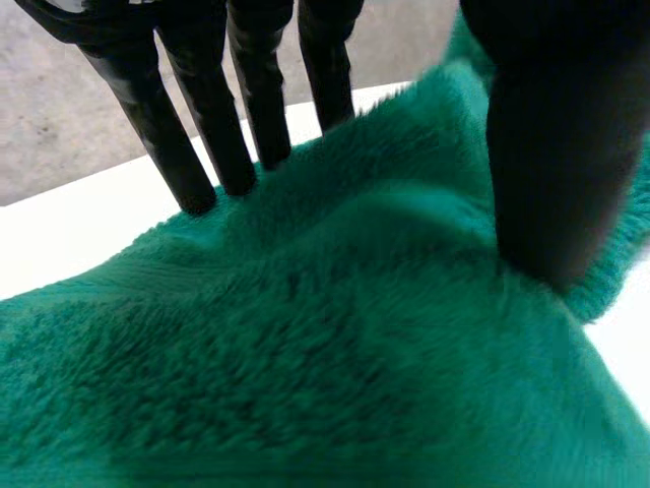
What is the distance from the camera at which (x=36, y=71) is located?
0.535 metres

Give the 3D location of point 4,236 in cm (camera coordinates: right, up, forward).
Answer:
(-29.3, 1.0, 36.0)

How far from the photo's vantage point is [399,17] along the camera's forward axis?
1.156m

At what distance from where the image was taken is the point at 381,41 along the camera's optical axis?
1.104m

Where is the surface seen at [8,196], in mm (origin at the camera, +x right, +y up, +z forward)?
(-425, 68, 528)

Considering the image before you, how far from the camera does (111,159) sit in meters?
0.619

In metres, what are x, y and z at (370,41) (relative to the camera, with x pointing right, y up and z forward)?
(0.119, 0.554, 1.066)

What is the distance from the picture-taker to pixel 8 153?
0.524 metres

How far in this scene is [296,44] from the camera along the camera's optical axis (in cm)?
87.1

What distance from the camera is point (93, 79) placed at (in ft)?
1.928

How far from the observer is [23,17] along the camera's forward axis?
520 millimetres

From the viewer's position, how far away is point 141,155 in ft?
2.151
